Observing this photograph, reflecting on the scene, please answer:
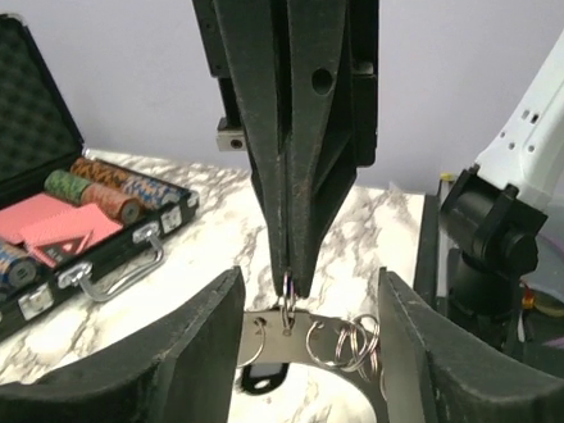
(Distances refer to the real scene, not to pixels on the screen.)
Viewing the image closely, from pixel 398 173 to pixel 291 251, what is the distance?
0.635m

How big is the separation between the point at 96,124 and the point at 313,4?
811 mm

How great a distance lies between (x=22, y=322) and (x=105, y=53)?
1.634ft

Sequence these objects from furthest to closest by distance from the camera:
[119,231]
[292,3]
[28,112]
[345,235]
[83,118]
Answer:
[83,118], [28,112], [345,235], [119,231], [292,3]

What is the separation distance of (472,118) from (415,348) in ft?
2.293

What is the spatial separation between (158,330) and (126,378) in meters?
0.026

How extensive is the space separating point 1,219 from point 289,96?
554 millimetres

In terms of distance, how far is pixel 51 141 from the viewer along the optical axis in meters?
0.743

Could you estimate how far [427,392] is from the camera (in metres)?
0.075

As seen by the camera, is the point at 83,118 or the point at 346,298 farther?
the point at 83,118

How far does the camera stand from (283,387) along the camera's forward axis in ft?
1.435

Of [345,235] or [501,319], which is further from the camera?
[345,235]

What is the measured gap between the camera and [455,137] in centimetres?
73.8

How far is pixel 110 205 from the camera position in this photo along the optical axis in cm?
63.3

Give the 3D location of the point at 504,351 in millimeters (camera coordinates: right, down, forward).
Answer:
(211, 134, 455)

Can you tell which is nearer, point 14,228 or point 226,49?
point 226,49

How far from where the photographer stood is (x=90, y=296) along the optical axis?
52.9cm

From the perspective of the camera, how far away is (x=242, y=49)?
0.189m

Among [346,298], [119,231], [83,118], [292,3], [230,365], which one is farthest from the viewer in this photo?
[83,118]

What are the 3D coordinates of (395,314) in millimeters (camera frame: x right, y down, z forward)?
(25, 23, 110)

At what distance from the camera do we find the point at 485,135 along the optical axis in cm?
72.5

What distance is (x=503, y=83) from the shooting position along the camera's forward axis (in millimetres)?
680

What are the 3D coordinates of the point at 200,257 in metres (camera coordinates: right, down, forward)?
(-0.095, 0.054, 0.608)
